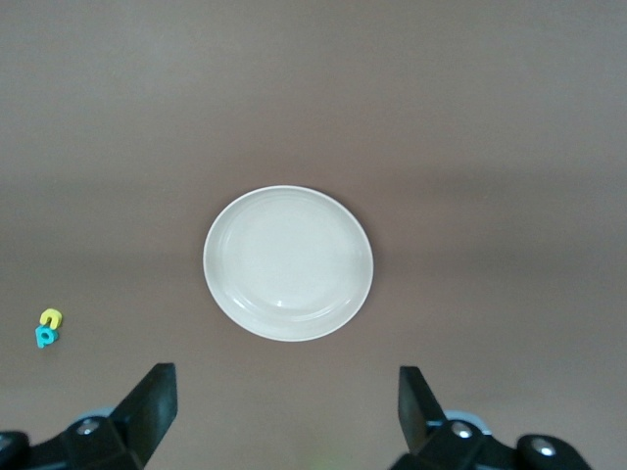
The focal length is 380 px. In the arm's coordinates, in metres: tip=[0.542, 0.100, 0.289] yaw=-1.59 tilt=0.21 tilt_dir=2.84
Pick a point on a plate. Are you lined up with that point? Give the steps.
Plate: pixel (288, 263)
Where the gripper would land: (318, 211)
Gap right in the image ≈ -0.037 m
Gap up in the image ≈ -0.067 m
Image right, in the arm's axes = (cos(yaw), sin(yaw)) = (cos(-1.59), sin(-1.59)) = (-0.019, -1.000)
Image up, in the arm's axes = (-sin(yaw), cos(yaw)) = (1.000, -0.019)
Move = gap right × image right + gap up × image up = -0.037 × (-0.019, -1.000) + (-0.067) × (1.000, -0.019) = (-0.066, 0.038) m
New position = tip + move = (0.542, 0.100) + (-0.066, 0.038) = (0.476, 0.138) m
Length of the move = √((-0.066)² + 0.038²) = 0.076 m
Lined up (within 0.02 m)? 0.076 ≥ 0.02, so no
